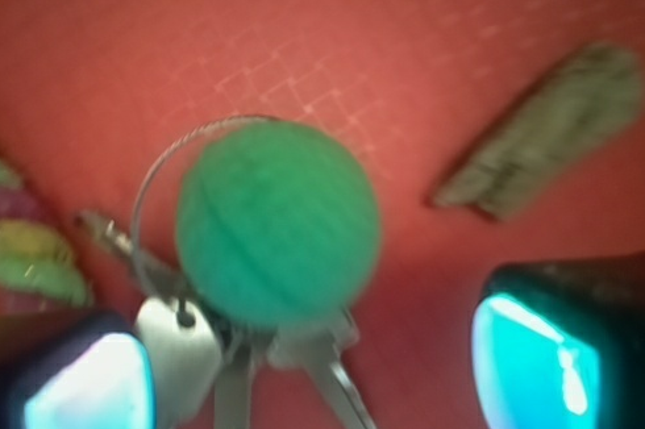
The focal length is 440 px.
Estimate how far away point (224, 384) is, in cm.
10.3
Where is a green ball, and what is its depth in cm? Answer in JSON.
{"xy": [279, 220], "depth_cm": 7.4}
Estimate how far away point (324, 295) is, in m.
0.076
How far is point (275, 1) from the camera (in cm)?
10.9
